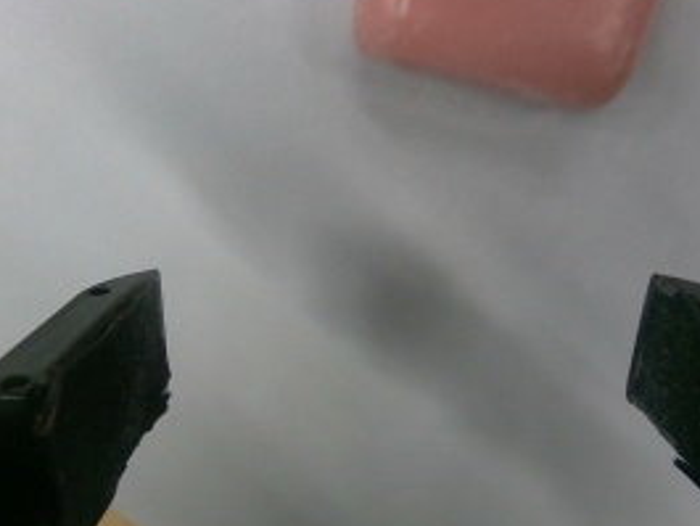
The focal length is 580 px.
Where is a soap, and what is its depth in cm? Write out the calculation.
Position in the image: (513, 22)
Edge pixels: (355, 34), (645, 34)
Apparent span = 645 − 355 = 290 px
Real span ≈ 5.2 cm
Depth = focal length × real span / apparent span = 580 × 5.2 / 290 = 10.4 cm
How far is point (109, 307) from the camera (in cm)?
8.0
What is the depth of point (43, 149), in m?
0.139
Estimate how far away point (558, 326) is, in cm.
14.8
